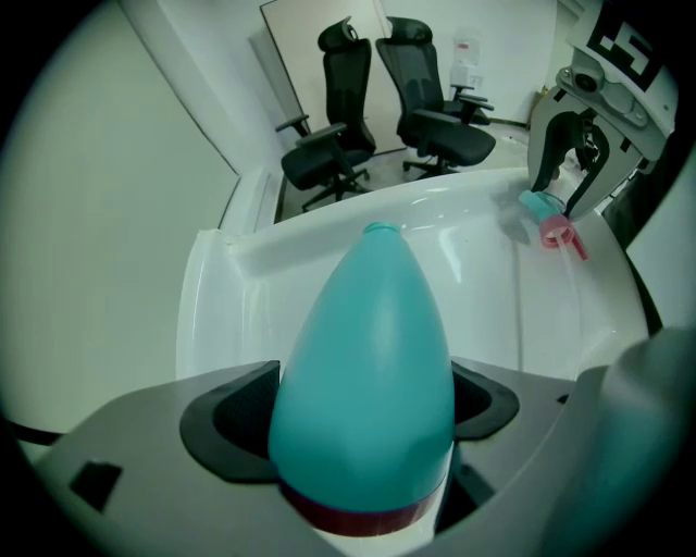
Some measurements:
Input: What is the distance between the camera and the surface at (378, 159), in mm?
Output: 1480 millimeters
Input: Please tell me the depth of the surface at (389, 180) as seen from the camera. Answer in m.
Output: 1.328 meters
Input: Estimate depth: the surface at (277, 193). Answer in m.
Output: 1.342 meters
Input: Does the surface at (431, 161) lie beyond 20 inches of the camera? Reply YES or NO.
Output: YES
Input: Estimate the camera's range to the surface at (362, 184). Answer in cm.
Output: 137.9 centimeters
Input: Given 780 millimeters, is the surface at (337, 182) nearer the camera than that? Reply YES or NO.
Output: NO
